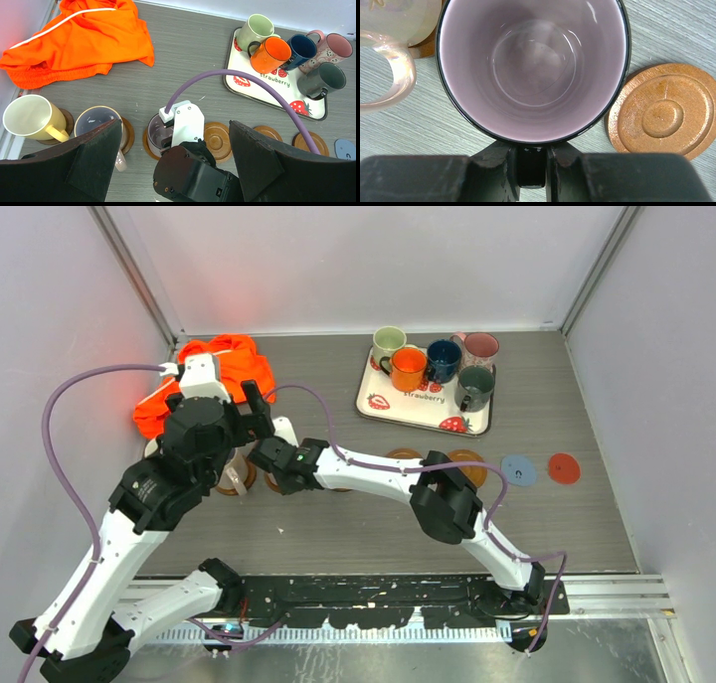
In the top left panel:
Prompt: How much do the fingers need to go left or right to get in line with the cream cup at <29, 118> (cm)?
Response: left 31.3 cm

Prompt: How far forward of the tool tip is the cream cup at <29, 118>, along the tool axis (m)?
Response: 0.137 m

